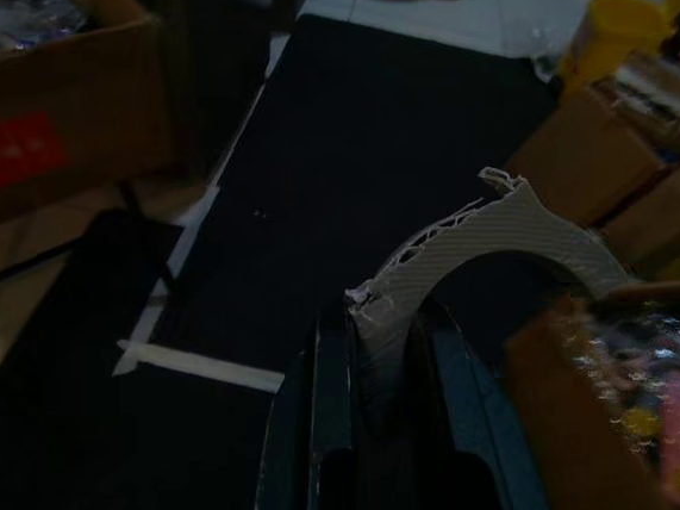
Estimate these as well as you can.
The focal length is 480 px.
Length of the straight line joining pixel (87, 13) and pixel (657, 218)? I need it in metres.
Looks like 0.92 meters.
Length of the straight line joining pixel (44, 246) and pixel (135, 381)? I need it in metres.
Looks like 0.35 meters.
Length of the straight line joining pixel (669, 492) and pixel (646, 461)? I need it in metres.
Looks like 0.03 meters.
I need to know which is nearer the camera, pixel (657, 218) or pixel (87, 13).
Pixel (87, 13) is closest.
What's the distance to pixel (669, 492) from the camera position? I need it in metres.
Its depth is about 0.47 meters.
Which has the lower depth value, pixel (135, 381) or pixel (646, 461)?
Pretty sure it's pixel (646, 461).
